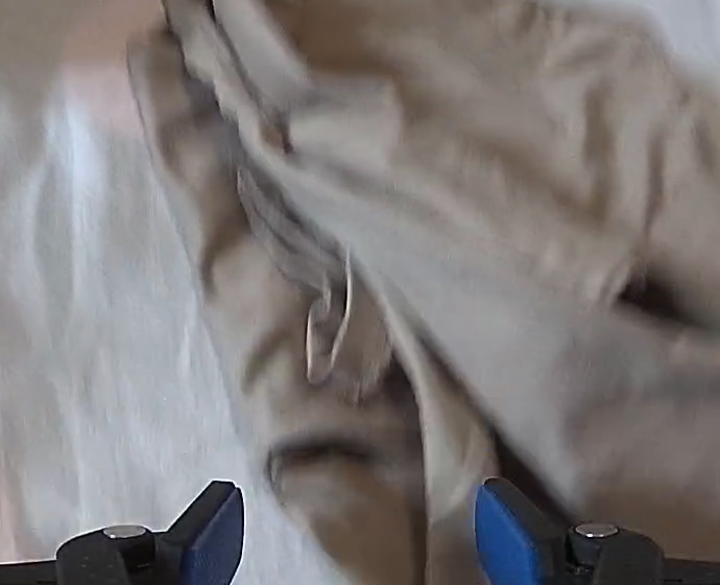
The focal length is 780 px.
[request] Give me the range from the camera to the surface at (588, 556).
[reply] approximately 9.7cm
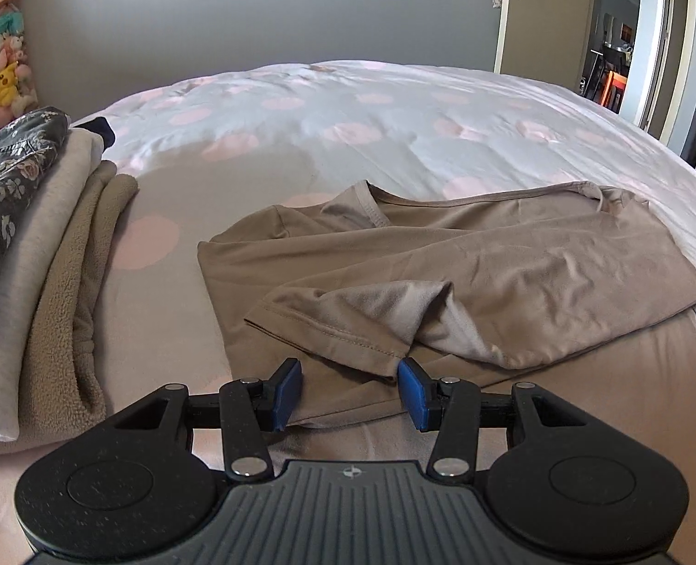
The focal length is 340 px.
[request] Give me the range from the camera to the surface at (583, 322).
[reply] approximately 19.6cm
